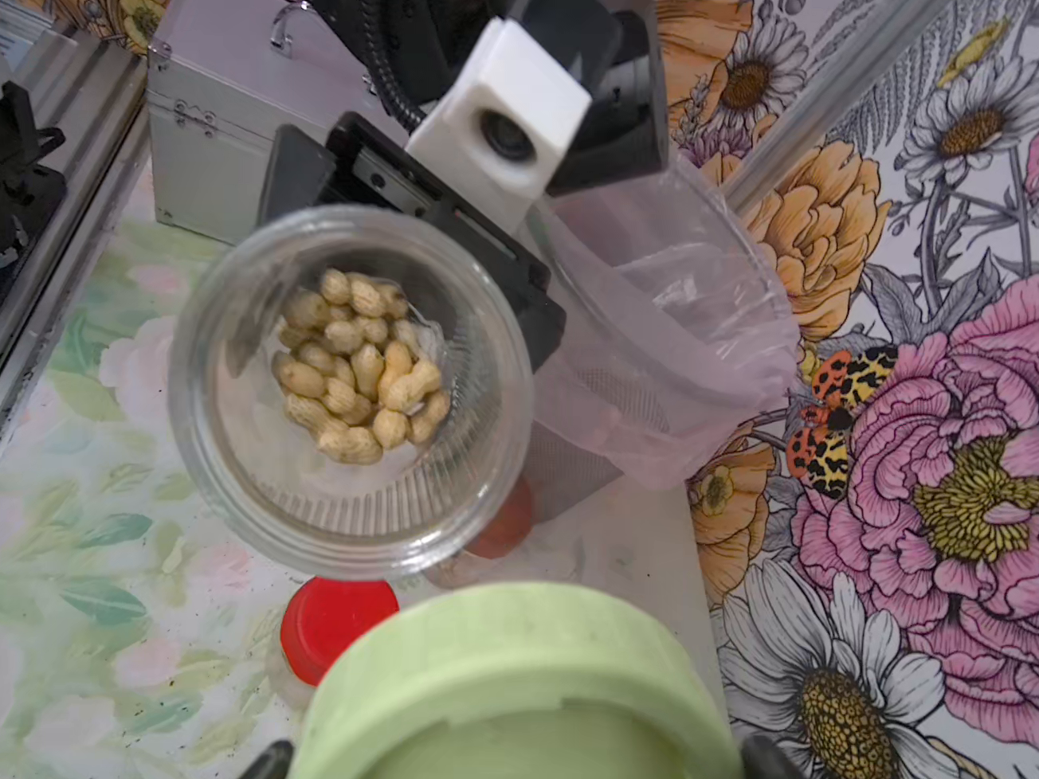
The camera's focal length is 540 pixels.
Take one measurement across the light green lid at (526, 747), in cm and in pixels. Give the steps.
Actual size ≈ 6.6 cm
Endpoints: (297, 747), (735, 747)
Size in pixels = 735 - 297 = 438 px
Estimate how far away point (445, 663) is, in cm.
7.2
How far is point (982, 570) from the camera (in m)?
0.441
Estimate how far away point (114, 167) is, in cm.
53.2
